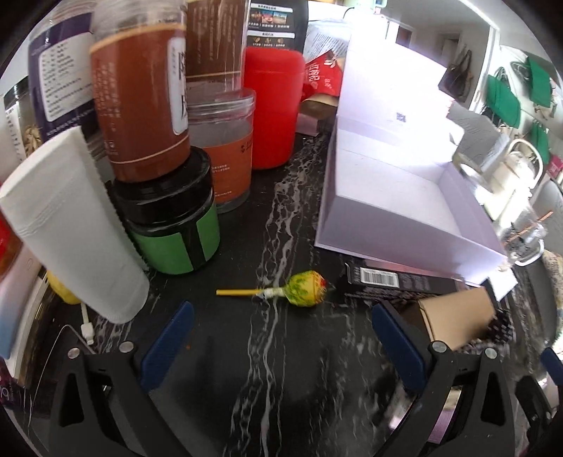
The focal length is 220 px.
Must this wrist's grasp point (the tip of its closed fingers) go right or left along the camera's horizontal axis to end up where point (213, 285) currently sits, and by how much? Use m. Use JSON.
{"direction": "left", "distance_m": 0.051}

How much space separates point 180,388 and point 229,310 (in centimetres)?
6.9

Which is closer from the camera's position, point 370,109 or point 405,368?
point 405,368

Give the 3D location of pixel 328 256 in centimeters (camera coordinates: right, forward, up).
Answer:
(4.3, 19.0, -1.6)

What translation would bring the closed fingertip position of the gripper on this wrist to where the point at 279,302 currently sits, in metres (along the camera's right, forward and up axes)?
(0.000, 0.026, -0.013)

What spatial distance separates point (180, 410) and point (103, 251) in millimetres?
110

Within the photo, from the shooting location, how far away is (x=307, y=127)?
352 mm

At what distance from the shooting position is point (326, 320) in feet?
0.492

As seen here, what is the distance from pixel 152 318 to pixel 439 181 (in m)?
0.458

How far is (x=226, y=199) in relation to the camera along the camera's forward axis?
0.651ft

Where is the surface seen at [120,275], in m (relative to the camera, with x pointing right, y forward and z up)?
(-0.103, 0.110, -0.025)

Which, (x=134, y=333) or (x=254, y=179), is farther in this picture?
(x=254, y=179)

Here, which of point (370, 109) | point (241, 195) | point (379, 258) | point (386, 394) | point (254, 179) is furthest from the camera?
point (370, 109)

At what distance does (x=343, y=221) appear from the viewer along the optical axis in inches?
6.59

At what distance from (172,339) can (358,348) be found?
0.125 meters

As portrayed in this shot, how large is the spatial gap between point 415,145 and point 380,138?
0.210ft

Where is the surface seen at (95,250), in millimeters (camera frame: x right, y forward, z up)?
(-102, 86, -7)

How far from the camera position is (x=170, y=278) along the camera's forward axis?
15.7 centimetres

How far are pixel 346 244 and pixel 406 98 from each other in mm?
345

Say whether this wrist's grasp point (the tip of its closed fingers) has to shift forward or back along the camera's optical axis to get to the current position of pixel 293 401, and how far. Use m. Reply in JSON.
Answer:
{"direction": "back", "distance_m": 0.021}

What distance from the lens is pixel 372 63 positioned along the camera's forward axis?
30.7cm

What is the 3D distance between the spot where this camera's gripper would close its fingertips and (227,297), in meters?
0.047

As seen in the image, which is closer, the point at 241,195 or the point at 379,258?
the point at 379,258

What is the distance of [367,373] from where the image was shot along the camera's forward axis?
0.405 ft

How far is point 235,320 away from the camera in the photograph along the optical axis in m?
0.143

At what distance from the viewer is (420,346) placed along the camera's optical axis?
6.5cm

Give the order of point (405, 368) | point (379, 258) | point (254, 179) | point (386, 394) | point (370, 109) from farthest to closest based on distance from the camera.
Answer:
point (370, 109) → point (254, 179) → point (379, 258) → point (386, 394) → point (405, 368)
